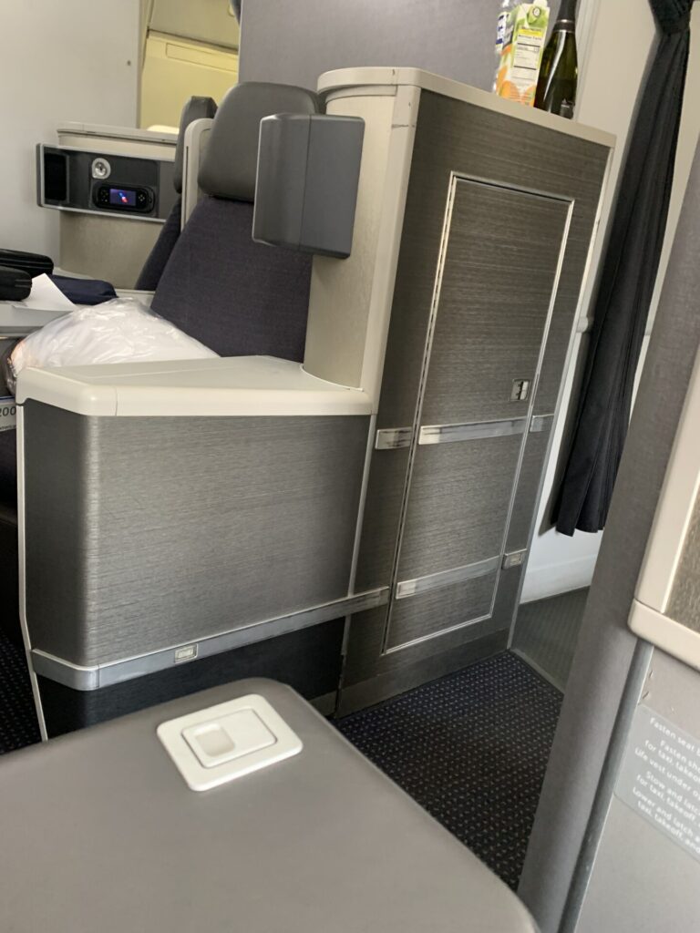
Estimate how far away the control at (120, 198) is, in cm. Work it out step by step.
Edge pixels: (93, 195), (154, 202)
Real size ≈ 18.4 cm
Apparent size = √((154 − 93)² + (202 − 195)²) = 61 px
Focal length ≈ 700 px
Depth = focal length × real size ÷ apparent size = 700 × 18.4 ÷ 61 = 211.1 cm
